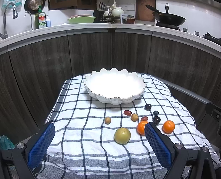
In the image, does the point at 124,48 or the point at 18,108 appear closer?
the point at 18,108

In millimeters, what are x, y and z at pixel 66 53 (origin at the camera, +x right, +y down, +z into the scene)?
(-290, -242, 658)

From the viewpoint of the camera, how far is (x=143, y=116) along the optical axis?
0.39 m

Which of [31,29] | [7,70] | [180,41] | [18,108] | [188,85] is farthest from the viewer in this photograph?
[31,29]

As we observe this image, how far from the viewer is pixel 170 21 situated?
0.68 meters

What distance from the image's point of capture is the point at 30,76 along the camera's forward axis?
520 millimetres

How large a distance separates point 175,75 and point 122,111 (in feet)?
1.75

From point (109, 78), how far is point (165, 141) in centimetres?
53.0

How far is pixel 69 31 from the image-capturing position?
0.61 metres

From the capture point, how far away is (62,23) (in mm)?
978

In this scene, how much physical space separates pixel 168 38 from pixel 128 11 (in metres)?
0.90

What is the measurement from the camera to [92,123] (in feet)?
1.14

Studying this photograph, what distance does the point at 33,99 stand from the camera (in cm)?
58.1

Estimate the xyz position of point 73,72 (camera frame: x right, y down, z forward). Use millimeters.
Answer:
(-266, -123, 763)

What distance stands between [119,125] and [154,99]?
0.740 ft

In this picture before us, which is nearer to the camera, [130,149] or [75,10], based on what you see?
[130,149]

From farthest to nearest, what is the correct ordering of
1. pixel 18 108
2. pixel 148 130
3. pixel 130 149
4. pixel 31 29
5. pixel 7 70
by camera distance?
pixel 31 29 → pixel 18 108 → pixel 7 70 → pixel 130 149 → pixel 148 130

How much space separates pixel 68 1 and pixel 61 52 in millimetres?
751

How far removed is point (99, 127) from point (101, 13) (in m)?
1.33

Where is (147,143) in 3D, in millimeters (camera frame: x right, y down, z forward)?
(112, 159, 282)

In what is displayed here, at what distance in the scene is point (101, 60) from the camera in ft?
3.07

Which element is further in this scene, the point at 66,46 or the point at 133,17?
the point at 133,17

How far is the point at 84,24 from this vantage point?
25.46 inches
